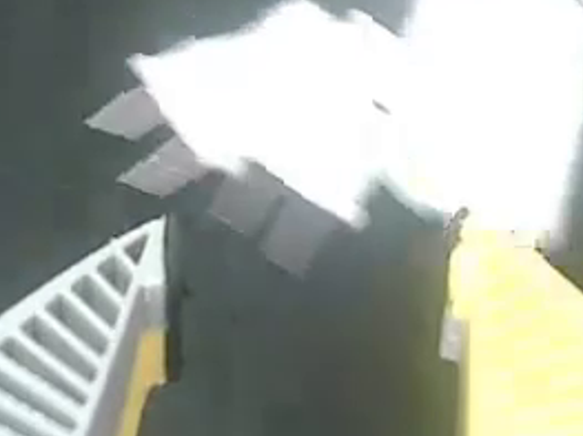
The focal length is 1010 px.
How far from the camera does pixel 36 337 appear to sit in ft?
0.354

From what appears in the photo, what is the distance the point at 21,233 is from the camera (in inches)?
8.27

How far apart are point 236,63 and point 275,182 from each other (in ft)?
0.090

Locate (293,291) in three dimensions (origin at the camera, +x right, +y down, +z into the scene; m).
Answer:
(0.000, 0.015, 0.215)

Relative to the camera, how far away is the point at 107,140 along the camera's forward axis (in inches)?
8.40

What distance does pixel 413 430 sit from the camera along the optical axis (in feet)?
0.709

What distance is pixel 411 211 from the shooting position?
0.219 metres

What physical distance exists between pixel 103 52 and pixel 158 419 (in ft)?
0.255

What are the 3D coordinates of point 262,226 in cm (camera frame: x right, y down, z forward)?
(-0.6, 0.2, 21.6)

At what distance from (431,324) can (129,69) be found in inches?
3.32

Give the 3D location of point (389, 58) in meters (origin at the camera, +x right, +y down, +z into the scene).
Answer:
(0.022, -0.035, 0.221)

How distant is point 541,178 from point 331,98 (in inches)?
1.96

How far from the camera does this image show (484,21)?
225mm

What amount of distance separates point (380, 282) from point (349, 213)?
1.6 cm

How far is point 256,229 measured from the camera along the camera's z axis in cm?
21.6

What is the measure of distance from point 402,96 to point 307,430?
0.242ft

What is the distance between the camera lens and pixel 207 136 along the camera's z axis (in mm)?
215

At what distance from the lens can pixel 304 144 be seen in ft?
0.712
